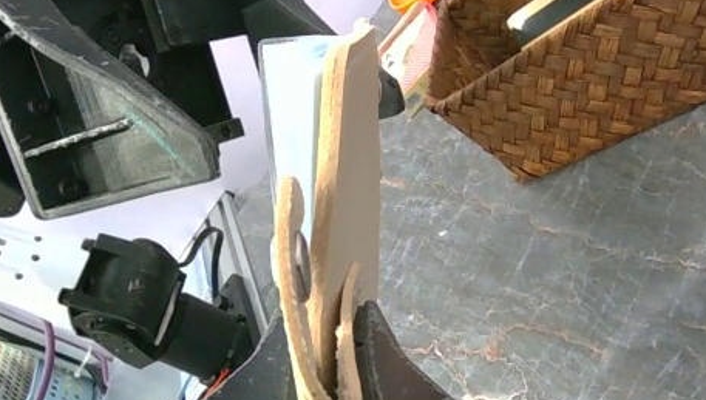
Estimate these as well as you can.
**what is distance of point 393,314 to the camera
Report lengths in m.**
0.434 meters

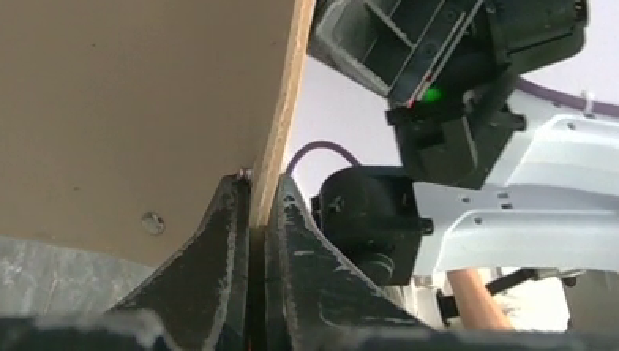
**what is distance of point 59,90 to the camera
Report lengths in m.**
0.171 meters

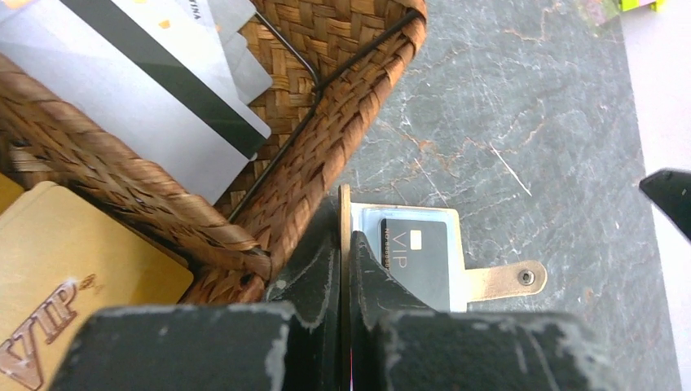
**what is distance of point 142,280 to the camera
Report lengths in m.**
0.113 meters

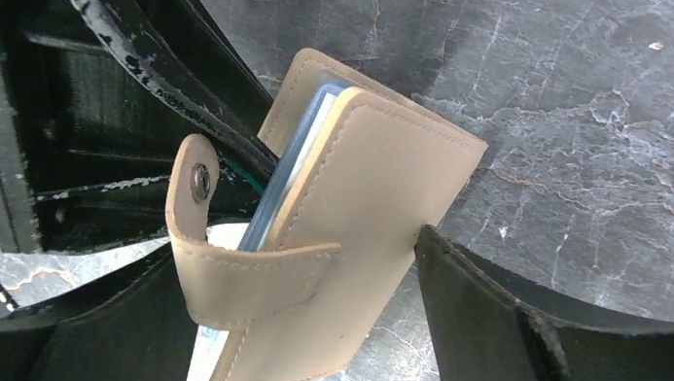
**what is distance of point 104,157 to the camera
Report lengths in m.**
0.104 meters

